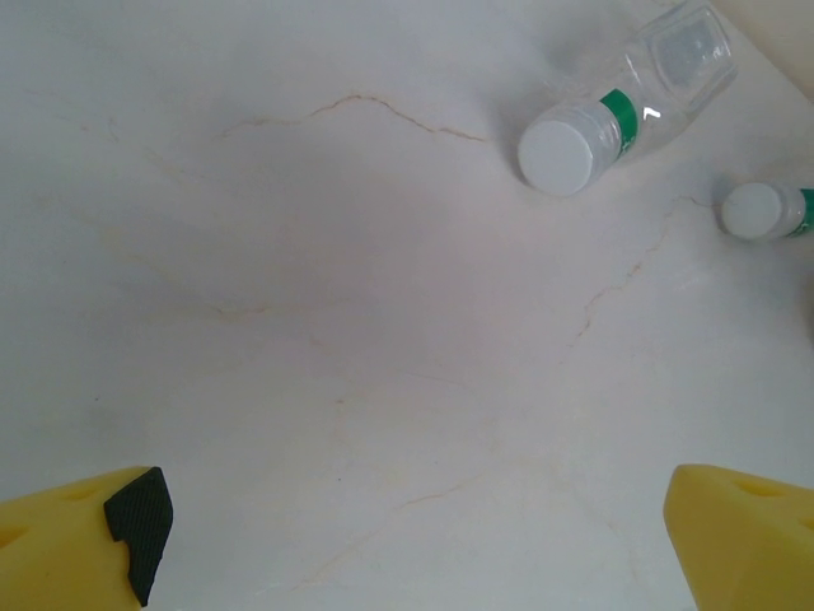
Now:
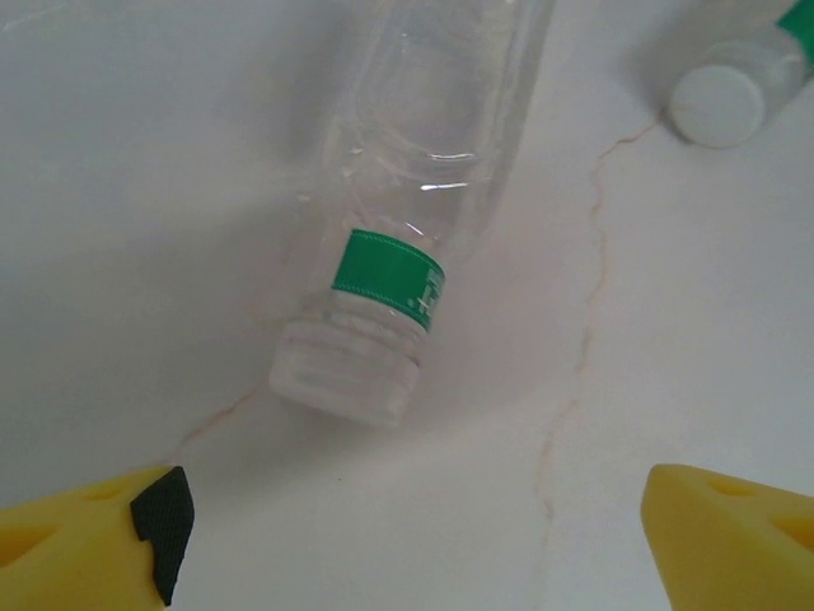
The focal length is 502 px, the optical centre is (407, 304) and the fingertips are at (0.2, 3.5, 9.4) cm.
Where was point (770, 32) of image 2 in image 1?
[795, 192]
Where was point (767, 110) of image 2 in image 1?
[776, 226]
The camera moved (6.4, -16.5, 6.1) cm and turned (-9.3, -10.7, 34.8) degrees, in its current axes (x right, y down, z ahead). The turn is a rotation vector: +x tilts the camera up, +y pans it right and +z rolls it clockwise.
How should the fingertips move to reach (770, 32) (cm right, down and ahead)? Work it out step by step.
In image 1: (795, 192)
Lens distortion: small
Corrected for the turn = (795, 192) rotated by (9.3, 10.7, -34.8) degrees = (807, -220)
Disparity in y = -220 - 32 = -252 px
Pixels from centre = -220 - 304 = -524 px
Depth = (focal length · move down - pixels from centre · move ahead) / disparity = (502 · (-16.5) - (-524) · 6.1) / (-252) = (-8283 - (-3196.4)) / (-252) = -5086.6 / (-252) = 20.2 cm
Right of the camera ≈ 14.8 cm
Down from the camera ≈ -11.1 cm
Offset = (right, down, depth) - fingertips = (14.8, -11.1, 20.2) - (0.2, 3.5, 9.4) = (14.6, -14.6, 10.8) cm
Would closing now pinch that exact spot? no
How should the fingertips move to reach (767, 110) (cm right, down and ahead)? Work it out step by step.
In image 1: (776, 226)
Lens distortion: small
Corrected for the turn = (776, 226) rotated by (9.3, 10.7, -34.8) degrees = (805, -162)
Disparity in y = -162 - 110 = -272 px
Pixels from centre = -162 - 304 = -466 px
Depth = (focal length · move down - pixels from centre · move ahead) / disparity = (502 · (-16.5) - (-466) · 6.1) / (-272) = (-8283 - (-2842.6)) / (-272) = -5440.4 / (-272) = 20.0 cm
Right of the camera ≈ 14.5 cm
Down from the camera ≈ -7.9 cm
Offset = (right, down, depth) - fingertips = (14.5, -7.9, 20.0) - (0.2, 3.5, 9.4) = (14.3, -11.4, 10.6) cm
Would closing now pinch that exact spot? no
